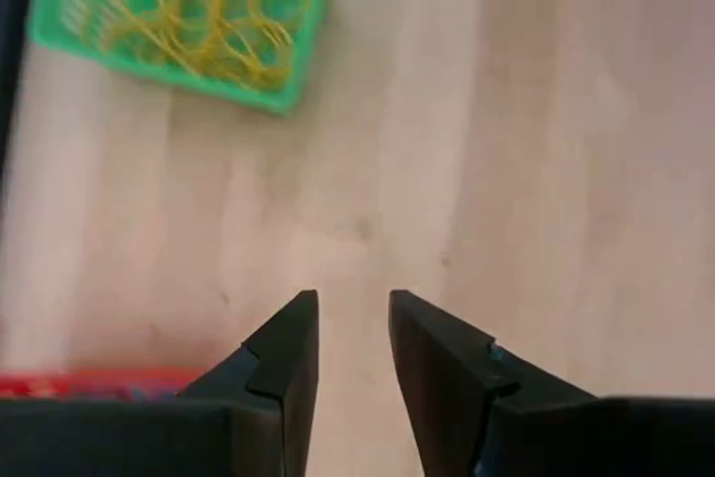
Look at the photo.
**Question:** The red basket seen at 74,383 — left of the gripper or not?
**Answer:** Yep

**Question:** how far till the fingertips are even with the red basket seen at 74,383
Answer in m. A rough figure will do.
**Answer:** Close to 0.09 meters.

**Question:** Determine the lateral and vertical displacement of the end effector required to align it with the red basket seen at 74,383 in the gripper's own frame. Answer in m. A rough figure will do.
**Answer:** Move 0.14 meters to the left and 0.09 meters down.

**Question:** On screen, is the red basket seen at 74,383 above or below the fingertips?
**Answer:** The red basket seen at 74,383 appears below the fingertips in the image.

